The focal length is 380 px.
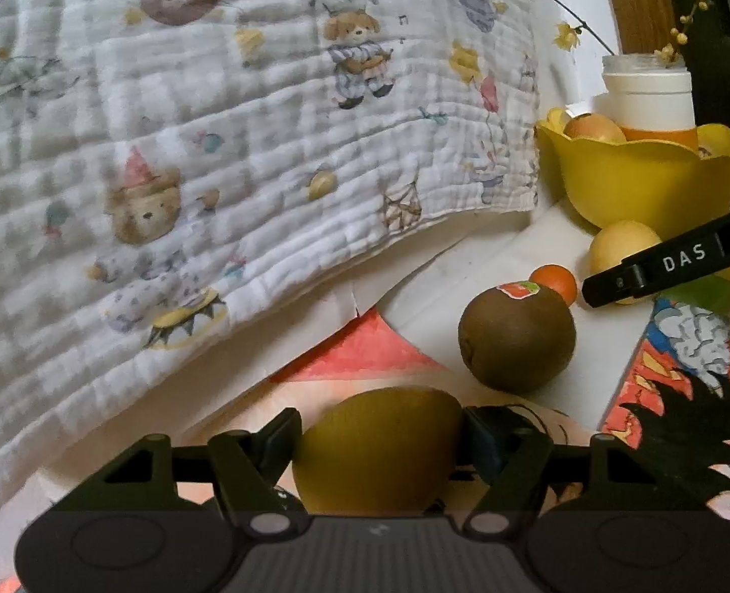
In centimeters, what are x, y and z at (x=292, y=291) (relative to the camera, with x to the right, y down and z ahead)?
(-3.3, -0.3, 16.9)

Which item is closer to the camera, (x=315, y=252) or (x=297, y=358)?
(x=315, y=252)

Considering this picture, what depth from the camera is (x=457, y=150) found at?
0.689 feet

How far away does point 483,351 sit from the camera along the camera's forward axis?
0.551 feet

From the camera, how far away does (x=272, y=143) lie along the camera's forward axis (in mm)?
147

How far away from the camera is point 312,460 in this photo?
0.395ft

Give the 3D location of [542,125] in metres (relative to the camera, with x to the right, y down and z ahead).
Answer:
(0.141, -0.141, 0.255)

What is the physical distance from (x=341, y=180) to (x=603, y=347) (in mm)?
173

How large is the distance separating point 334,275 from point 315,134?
0.233 feet

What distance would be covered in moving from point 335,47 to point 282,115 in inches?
1.86

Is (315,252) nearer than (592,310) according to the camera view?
Yes

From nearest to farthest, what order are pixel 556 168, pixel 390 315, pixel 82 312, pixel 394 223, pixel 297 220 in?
pixel 82 312 → pixel 297 220 → pixel 394 223 → pixel 390 315 → pixel 556 168

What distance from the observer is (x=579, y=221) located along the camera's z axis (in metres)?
0.316

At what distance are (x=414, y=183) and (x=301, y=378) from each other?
12.8 cm

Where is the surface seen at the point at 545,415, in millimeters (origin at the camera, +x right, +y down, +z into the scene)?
(88, 57, 159)

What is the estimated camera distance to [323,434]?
0.123 m

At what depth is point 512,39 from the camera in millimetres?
210

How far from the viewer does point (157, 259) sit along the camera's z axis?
0.123 m

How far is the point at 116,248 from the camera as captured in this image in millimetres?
111

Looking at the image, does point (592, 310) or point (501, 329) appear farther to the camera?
point (592, 310)

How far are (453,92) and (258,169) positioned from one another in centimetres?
13.0

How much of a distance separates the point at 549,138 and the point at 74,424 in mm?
375

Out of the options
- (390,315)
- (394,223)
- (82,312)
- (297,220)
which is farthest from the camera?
(390,315)
